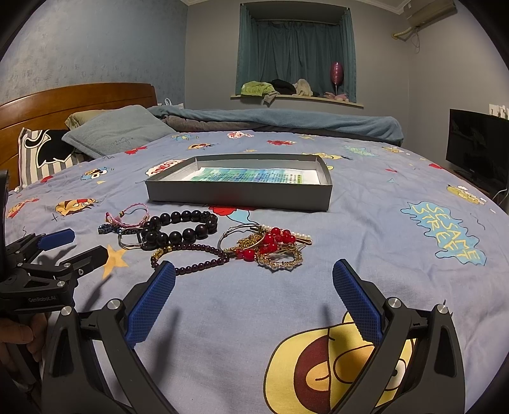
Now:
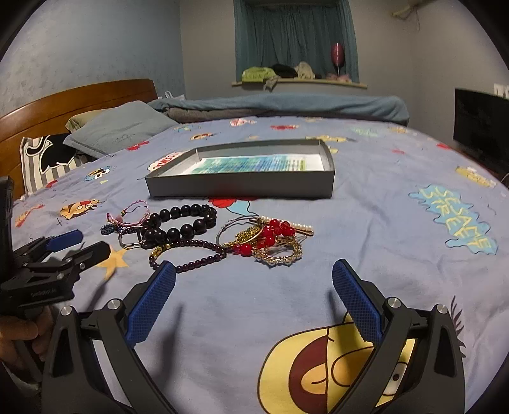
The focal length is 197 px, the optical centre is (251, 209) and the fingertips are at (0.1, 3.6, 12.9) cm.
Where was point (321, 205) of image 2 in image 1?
[318, 218]
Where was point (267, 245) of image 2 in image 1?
[269, 251]
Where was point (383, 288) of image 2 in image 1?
[381, 290]
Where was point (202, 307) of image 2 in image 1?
[206, 307]
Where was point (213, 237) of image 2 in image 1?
[214, 242]
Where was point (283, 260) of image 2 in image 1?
[285, 265]
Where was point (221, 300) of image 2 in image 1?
[225, 301]
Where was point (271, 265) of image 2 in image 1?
[274, 269]
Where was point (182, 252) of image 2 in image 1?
[184, 255]
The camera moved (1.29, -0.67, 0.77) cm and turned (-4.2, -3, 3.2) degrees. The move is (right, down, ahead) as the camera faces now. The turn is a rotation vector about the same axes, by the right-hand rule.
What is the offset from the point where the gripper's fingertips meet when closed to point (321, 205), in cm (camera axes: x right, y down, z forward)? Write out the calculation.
In image 1: (318, 218)
Lens distortion: small
With the camera's turn undone = (318, 218) rotated by (4.2, 3, -3.2) degrees = (330, 199)
Disparity in x = 330 - 321 = 9 px, too small to triangulate
Depth by eye ≈ 21.9 cm
Right of the camera ≈ 8.1 cm
Down from the camera ≈ -0.4 cm
From the fingertips = (right, down, depth) - fingertips = (8.1, -0.4, 21.9) - (0.1, 3.6, 12.9) = (8.0, -4.0, 9.0) cm
Between the fingers? no
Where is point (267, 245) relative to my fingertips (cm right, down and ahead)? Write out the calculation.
In image 1: (269, 251)
Lens distortion: small
With the camera's turn undone = (269, 251) rotated by (4.2, 3, -3.2) degrees = (281, 235)
Disparity in x = 281 - 267 = 14 px
Pixels from centre = 281 - 251 = 30 px
Depth = (focal length * move right - pixels from centre * move ahead) / disparity = (197 * 1.29 - 30 * 0.77) / 14 = (254.13 - 23.1) / 14 = 231.03 / 14 = 16.5 cm
Right of the camera = (x - centre x) * depth / focal length = (267 - 251) * 16.5 / 197 = 1.3 cm
Down from the camera = (y - centre y) * depth / focal length = (245 - 209) * 16.5 / 197 = 3.0 cm
From the fingertips = (right, down, depth) - fingertips = (1.3, 3.0, 16.5) - (0.1, 3.6, 12.9) = (1.2, -0.6, 3.6) cm
Between the fingers? no
